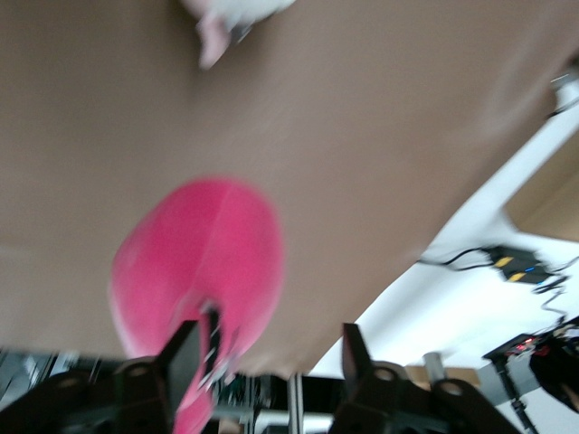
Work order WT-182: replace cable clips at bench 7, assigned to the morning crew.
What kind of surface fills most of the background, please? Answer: It is a plain, smooth, brownish-tan surface.
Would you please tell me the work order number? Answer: WT-182
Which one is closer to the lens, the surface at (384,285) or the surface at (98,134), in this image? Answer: The surface at (98,134)
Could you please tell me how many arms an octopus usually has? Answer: An octopus usually has eight arms.
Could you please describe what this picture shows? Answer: A blurry view past two black gripper fingers shows a bright pink, soft-looking object, part of a white and pale pink item at the top edge, a plain brownish surface, and some black equipment with cables on the right.
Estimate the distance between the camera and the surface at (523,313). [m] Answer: Approx. 1.005 m
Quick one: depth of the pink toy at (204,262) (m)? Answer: Approx. 0.219 m
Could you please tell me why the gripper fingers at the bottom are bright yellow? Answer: The gripper fingers are actually black, not yellow.
